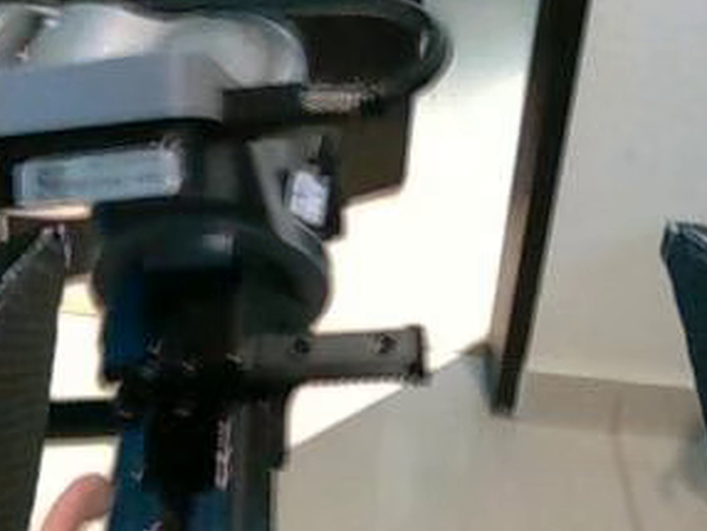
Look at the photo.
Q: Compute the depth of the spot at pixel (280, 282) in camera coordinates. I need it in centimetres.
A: Close to 24.4 centimetres.
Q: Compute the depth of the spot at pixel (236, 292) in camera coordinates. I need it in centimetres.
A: Close to 23.3 centimetres.
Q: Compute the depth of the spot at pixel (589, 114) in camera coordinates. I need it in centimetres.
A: Close to 113.2 centimetres.
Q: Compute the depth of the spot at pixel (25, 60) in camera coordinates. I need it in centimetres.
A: Close to 29.0 centimetres.
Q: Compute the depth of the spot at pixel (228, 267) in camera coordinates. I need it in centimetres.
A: Close to 23.2 centimetres.
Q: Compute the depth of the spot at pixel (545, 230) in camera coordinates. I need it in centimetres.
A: Close to 121.7 centimetres.
